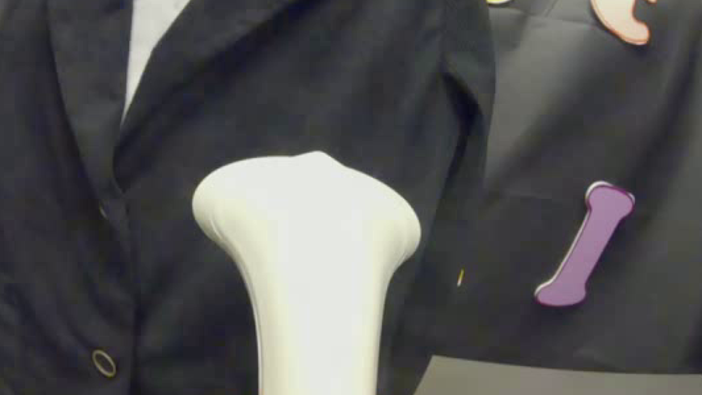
Pixel (443,46) has a depth from the camera of 10.0 in.
The white garment steamer near (311,349) lies at roughly 4.5 in from the camera.
Measured from the camera, pixel (433,258) is 10.9 in away.
Along the camera's viewing axis, the black jacket near (240,91) is 9.7 in out.
In this image, the depth of pixel (212,254) is roughly 9.6 in.
